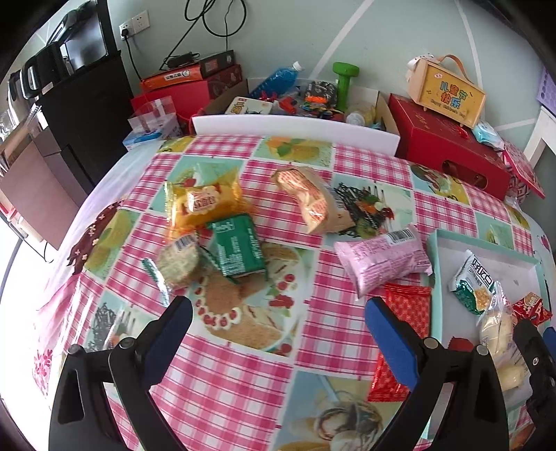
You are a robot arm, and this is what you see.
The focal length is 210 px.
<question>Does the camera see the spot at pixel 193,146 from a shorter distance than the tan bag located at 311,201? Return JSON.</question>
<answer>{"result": false}</answer>
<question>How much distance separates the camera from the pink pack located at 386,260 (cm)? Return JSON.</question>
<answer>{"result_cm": 17.9}</answer>
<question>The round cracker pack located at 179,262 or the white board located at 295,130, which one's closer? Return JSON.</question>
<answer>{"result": "round cracker pack"}</answer>
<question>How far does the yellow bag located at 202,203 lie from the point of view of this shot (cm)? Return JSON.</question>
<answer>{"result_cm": 21.5}</answer>
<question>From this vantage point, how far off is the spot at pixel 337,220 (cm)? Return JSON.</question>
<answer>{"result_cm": 21.4}</answer>
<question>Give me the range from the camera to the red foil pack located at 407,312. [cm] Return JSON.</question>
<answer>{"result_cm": 16.9}</answer>
